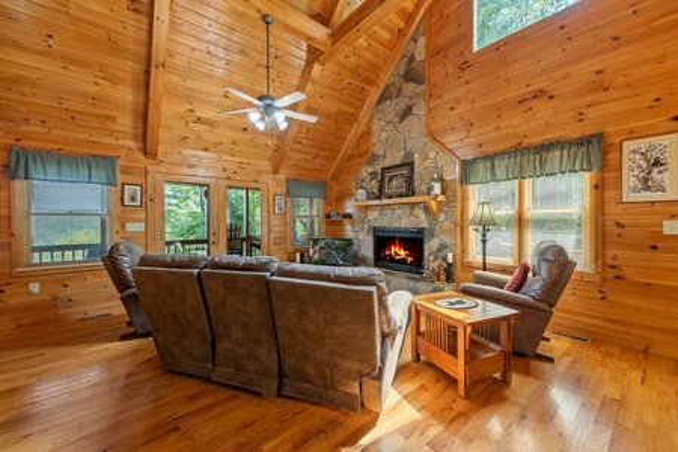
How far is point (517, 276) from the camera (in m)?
2.99
